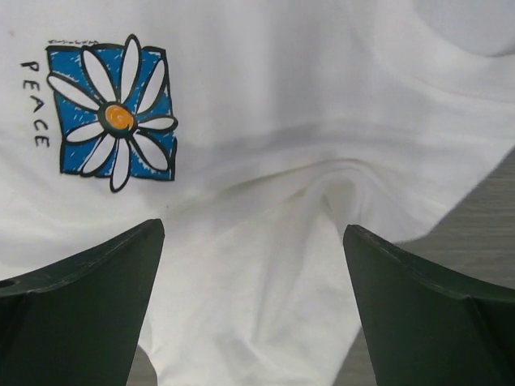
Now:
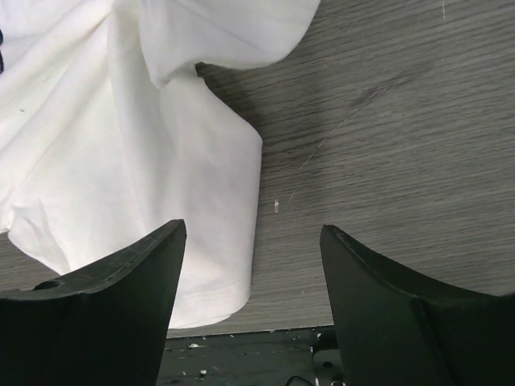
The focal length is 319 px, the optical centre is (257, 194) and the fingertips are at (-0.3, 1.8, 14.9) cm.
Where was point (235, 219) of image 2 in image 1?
[339, 335]
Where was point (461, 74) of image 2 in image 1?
out of view
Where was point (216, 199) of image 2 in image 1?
[329, 315]
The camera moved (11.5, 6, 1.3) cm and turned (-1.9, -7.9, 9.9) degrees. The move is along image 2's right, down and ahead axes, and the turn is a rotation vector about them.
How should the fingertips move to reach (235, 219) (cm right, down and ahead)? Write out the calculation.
Match in image 1: (339, 335)
Lens distortion: small
Without the rotation = (339, 335) rotated by (1.9, 7.9, -9.9) degrees = (410, 309)
Shift in x = 410 - 235 = 175 px
Pixels from centre = 410 - 257 = 153 px
Depth = (focal length * move right - pixels from centre * move ahead) / shift = (319 * 11.5 - 153 * 1.3) / 175 = (3668.5 - 198.9) / 175 = 3469.6 / 175 = 19.8 cm
Right of the camera = (x - centre x) * depth / focal length = (235 - 257) * 19.8 / 319 = -1.4 cm
Down from the camera = (y - centre y) * depth / focal length = (219 - 194) * 19.8 / 319 = 1.6 cm
Offset = (right, down, depth) - fingertips = (-1.4, 1.6, 19.8) - (-0.3, 1.8, 14.9) = (-1.1, -0.2, 4.9) cm
Between the fingers? no
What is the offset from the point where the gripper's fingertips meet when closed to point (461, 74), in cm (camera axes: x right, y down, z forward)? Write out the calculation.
Match in image 1: out of view, so can't triangulate
Depth: about 15.1 cm
Right of the camera: about 9.8 cm
Down from the camera: about -5.8 cm
Offset = (right, down, depth) - fingertips = (9.8, -5.8, 15.1) - (-0.3, 1.8, 14.9) = (10.1, -7.6, 0.2) cm
Between the fingers? no
